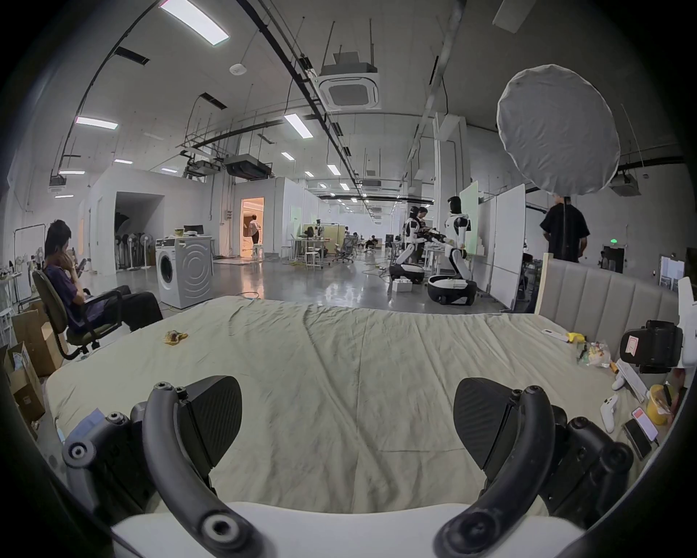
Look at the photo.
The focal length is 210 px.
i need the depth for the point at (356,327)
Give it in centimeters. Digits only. 82.2
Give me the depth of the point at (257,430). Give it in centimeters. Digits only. 30.0
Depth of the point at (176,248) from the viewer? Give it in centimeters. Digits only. 175.3
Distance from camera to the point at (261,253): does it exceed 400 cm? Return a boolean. true
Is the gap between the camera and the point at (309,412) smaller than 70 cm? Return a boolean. true
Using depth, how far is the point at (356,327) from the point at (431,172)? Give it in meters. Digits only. 7.469
